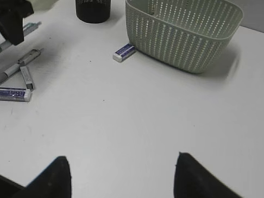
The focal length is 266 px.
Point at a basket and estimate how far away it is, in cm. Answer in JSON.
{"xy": [183, 32], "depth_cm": 44.8}
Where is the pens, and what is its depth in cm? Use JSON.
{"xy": [10, 71], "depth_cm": 46.2}
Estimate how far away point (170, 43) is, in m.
0.477
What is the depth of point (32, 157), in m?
0.374
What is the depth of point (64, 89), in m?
0.459
